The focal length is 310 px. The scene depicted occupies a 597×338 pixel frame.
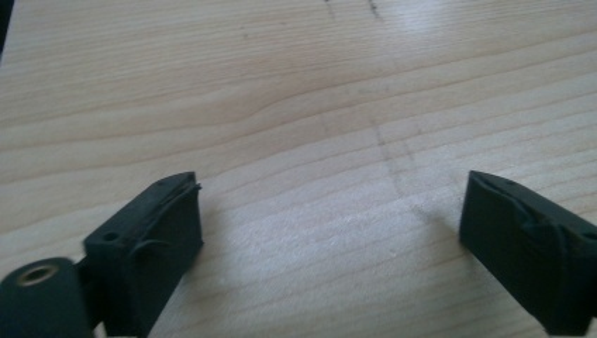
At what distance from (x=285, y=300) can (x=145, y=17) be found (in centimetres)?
15.3

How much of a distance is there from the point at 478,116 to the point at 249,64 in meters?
0.106

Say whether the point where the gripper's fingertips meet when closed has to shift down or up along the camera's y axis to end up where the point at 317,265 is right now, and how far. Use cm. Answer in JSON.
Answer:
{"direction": "down", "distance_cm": 2.8}

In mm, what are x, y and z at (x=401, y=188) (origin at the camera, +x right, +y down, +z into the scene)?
(41, 7, 122)

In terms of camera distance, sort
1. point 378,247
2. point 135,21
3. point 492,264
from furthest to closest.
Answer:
point 135,21, point 378,247, point 492,264

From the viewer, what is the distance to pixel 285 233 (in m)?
0.116

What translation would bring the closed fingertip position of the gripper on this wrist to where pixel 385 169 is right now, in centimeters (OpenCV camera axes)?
(2.6, -0.7, 1.2)

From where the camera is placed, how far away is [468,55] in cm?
14.6

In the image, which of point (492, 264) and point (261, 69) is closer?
point (492, 264)

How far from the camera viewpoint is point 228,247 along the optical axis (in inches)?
4.48

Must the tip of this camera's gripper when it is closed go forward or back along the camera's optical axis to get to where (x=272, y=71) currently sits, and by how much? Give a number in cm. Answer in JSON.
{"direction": "forward", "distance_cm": 2.9}

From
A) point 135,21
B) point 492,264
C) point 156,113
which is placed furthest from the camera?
point 135,21

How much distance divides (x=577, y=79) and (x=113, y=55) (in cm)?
22.0

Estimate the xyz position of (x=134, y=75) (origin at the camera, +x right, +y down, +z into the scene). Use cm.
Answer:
(-7.7, -4.4, 14.2)

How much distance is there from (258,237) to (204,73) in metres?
0.081

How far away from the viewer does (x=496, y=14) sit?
157 millimetres

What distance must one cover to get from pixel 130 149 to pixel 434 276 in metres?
0.130

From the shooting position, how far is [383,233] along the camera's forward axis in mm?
116

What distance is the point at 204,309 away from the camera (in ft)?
0.344

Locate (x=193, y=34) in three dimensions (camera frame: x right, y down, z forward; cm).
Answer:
(-5.3, -6.7, 15.2)

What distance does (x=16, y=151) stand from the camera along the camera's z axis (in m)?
0.128

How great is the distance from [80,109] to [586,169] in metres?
0.216

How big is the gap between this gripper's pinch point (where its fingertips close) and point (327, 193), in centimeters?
0.8

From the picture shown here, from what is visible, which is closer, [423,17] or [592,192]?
[592,192]

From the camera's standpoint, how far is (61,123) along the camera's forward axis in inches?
5.20

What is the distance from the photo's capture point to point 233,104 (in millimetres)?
136

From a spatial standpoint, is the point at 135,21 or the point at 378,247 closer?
the point at 378,247
